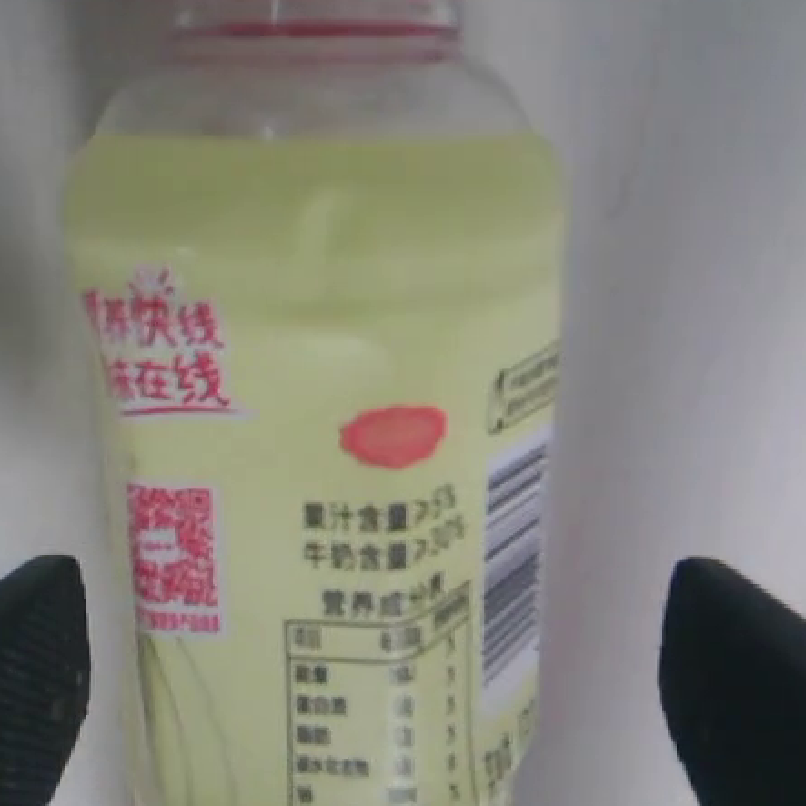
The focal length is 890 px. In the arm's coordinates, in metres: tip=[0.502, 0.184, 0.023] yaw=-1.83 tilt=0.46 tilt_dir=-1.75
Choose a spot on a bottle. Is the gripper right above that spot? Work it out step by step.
Bottle: at (322, 481)
Where the gripper would land: (369, 613)
Offset right in the picture ~ -0.012 m
Offset up in the picture ~ 0.027 m
Picture right, in the arm's axes = (cos(yaw), sin(yaw)) = (cos(-1.83), sin(-1.83)) = (-0.256, -0.967)
Picture up, in the arm's axes = (-sin(yaw), cos(yaw)) = (0.967, -0.256)
Move = offset right * picture right + offset up * picture up = -0.012 * (-0.256, -0.967) + 0.027 * (0.967, -0.256) = (0.029, 0.005) m
Target = tip + move = (0.502, 0.184) + (0.029, 0.005) = (0.531, 0.189) m
Distance to move = sqrt(0.029**2 + 0.005**2) = 0.029 m
Lined up (within 0.02 m)? 0.029 >= 0.02, so no
